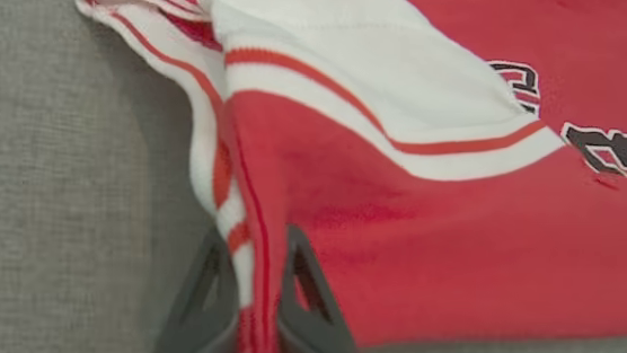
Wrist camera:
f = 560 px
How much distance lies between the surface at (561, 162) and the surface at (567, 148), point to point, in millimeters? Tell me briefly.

The estimated distance from the surface at (567, 148) to the surface at (561, 162) is 13 mm.

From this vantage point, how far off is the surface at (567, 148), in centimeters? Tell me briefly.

The range from the camera to the surface at (567, 148) is 24.7 cm.

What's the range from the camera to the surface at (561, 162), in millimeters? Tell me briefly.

The depth of the surface at (561, 162) is 238 mm.

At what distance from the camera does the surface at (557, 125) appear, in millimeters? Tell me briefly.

Looking through the camera, the surface at (557, 125) is about 288 mm away.

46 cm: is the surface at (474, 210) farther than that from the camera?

Nope

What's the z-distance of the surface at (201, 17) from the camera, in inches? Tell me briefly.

The estimated depth of the surface at (201, 17) from the camera is 7.7 in.

